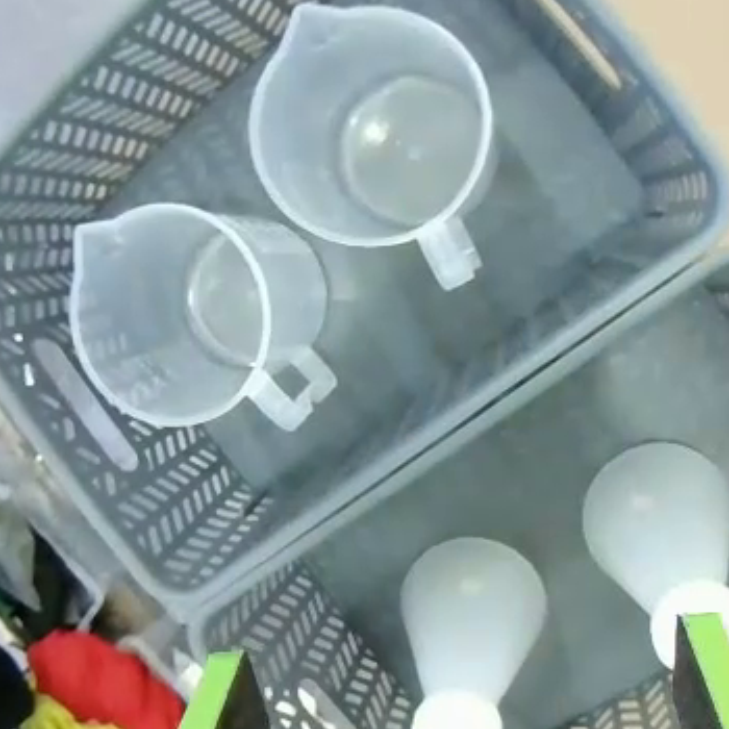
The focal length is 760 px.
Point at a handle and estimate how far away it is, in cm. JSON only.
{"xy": [446, 246], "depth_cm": 29.7}
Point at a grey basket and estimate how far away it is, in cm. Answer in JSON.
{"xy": [619, 198], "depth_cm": 36.9}
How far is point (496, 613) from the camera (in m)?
0.375
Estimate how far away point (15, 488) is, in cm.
142.1
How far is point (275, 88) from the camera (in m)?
0.282
